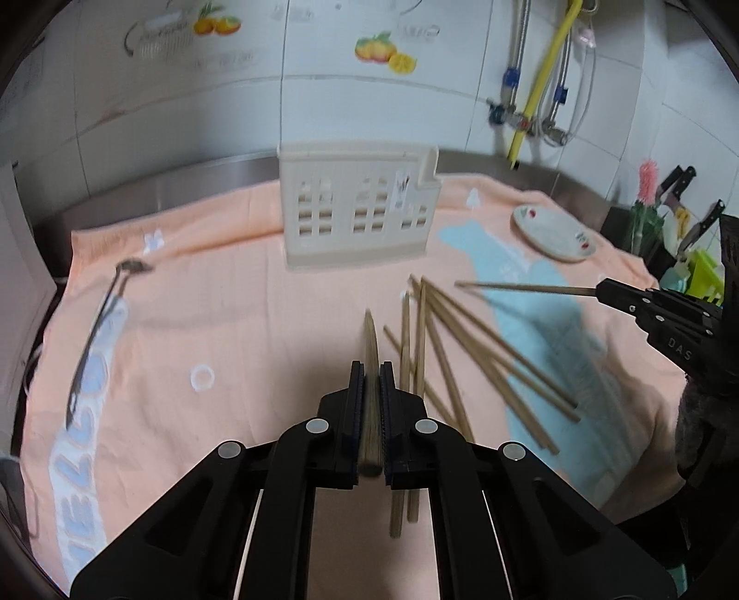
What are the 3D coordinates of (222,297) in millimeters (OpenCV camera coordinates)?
(-167, -1, 288)

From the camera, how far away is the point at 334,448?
0.232 feet

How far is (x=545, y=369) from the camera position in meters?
0.261

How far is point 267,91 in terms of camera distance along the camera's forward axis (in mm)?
290

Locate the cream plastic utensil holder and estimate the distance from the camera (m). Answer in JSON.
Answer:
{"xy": [358, 207], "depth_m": 0.300}

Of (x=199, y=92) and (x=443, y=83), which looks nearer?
(x=199, y=92)

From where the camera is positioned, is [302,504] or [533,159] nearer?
[302,504]

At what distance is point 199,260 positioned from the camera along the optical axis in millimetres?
326

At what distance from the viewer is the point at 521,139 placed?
0.461 meters

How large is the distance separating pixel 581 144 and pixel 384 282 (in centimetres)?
62.1

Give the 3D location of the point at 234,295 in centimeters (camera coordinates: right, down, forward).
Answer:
(-15.4, -0.3, 29.2)

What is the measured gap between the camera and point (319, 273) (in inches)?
13.22

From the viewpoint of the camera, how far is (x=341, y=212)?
29.9cm

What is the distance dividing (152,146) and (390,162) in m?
0.335

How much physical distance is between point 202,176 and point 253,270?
6.30 inches

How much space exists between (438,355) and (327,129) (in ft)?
1.126

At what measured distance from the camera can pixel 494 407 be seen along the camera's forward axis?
22.7 centimetres

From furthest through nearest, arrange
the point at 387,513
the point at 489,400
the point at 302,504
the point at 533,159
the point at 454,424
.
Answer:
the point at 533,159 > the point at 489,400 > the point at 454,424 > the point at 387,513 > the point at 302,504
